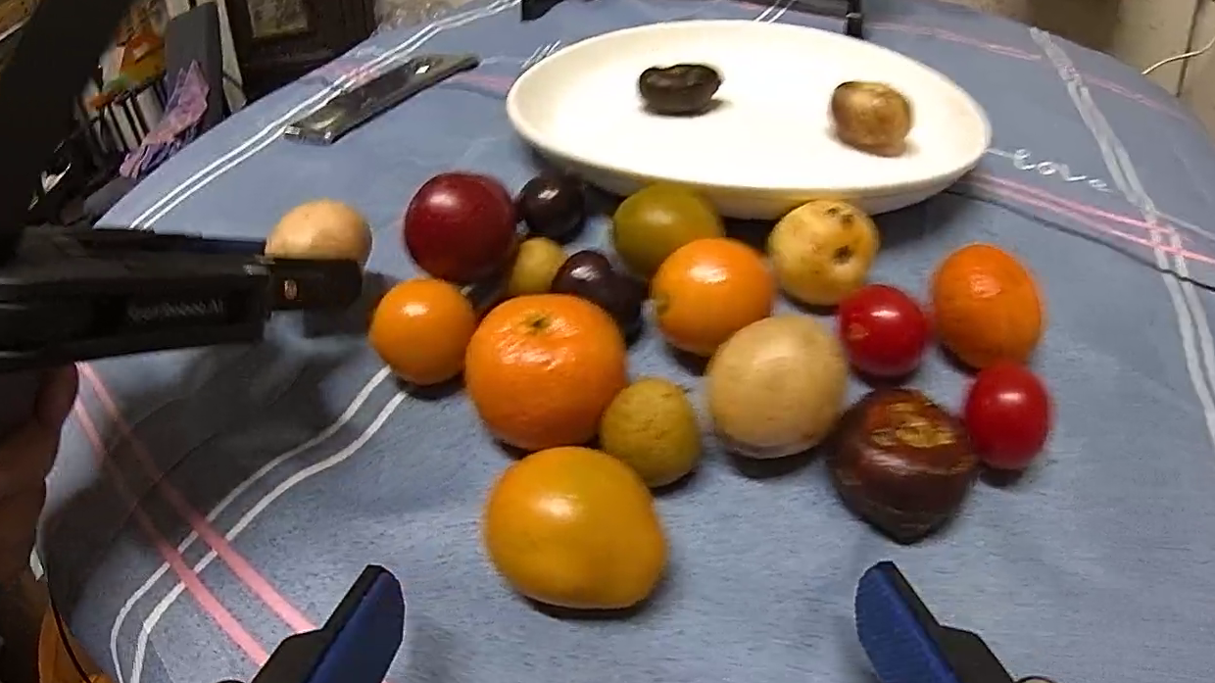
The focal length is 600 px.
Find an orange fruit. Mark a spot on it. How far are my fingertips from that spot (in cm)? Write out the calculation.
Where the fingertips would meet: pixel (639, 572), depth ≈ 12.9 cm
Orange fruit: pixel (574, 529), depth ≈ 12.1 cm
Forward = object depth − fingertip depth = 12.1 − 12.9 = -0.8 cm
Right of the fingertips ≈ -1.3 cm
Down from the fingertips ≈ -1.1 cm
Straight-line distance = √(forward² + right² + down²) = √((-0.8)² + (-1.3)² + (-1.1)²) = 1.9 cm
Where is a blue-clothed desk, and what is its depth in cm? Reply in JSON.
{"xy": [1131, 550], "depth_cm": 13.2}
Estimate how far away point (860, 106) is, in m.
0.260
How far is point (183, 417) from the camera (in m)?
0.182
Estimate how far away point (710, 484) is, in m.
0.161
